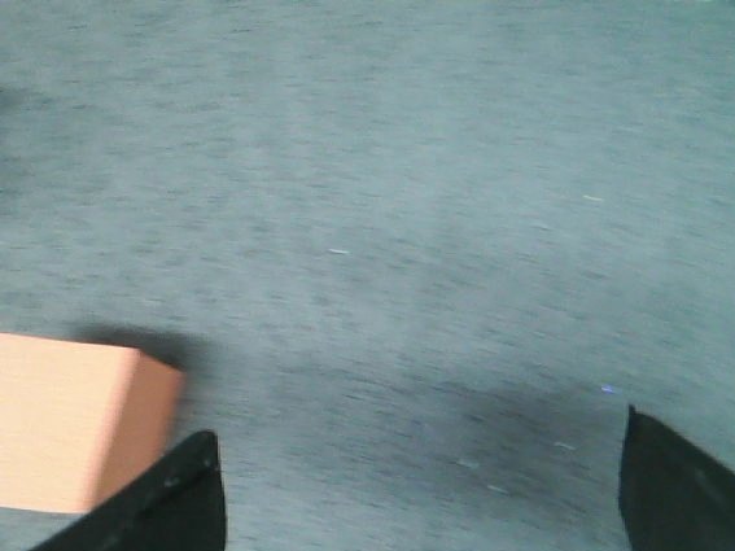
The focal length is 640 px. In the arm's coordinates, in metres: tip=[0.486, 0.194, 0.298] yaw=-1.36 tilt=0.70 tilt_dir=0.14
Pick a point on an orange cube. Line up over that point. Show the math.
Orange cube: pixel (87, 409)
Spot straight below the gripper: (400, 503)
Gap right in the image ≈ -0.112 m
Gap up in the image ≈ 0.031 m
Image right, in the arm's axes = (cos(yaw), sin(yaw)) = (cos(-1.36), sin(-1.36)) = (0.209, -0.978)
Image up, in the arm's axes = (-sin(yaw), cos(yaw)) = (0.978, 0.209)
Move = gap right × image right + gap up × image up = -0.112 × (0.209, -0.978) + 0.031 × (0.978, 0.209) = (0.007, 0.116) m
New position = tip + move = (0.486, 0.194) + (0.007, 0.116) = (0.493, 0.310) m
Length of the move = √(0.007² + 0.116²) = 0.116 m
Lined up before the move (within 0.02 m)? 0.116 ≥ 0.02, so no
